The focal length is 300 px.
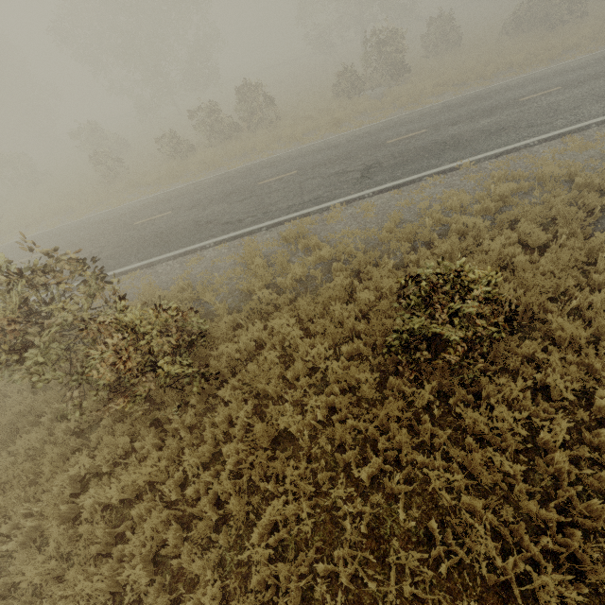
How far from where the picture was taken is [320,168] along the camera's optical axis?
505 inches

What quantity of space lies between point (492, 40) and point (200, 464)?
3428 centimetres

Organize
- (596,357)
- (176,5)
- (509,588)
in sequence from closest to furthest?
(509,588) < (596,357) < (176,5)

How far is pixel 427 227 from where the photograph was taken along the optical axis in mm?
7793

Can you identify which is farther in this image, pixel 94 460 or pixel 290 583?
pixel 94 460

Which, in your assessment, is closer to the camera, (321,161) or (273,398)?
(273,398)

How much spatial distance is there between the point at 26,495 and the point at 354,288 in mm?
7675

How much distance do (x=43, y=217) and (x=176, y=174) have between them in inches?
351

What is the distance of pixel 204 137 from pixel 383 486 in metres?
24.4

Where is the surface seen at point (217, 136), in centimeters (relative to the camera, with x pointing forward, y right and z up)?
(2100, -587, 1152)

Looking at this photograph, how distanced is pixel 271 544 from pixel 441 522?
2337 mm

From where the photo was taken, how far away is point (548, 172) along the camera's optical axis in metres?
8.19

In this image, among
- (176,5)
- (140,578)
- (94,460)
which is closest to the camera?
(140,578)

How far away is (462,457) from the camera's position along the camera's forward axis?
4.42 m

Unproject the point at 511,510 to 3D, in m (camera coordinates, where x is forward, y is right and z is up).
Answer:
(3.96, 2.74, -2.73)

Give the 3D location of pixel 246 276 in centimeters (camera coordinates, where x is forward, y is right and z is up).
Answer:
(895, -166, 77)

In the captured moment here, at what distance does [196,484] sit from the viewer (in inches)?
195

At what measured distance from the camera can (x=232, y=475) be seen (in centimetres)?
514

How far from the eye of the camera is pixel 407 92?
19312 mm

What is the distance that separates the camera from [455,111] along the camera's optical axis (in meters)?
13.9

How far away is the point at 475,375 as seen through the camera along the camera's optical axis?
4.99 m
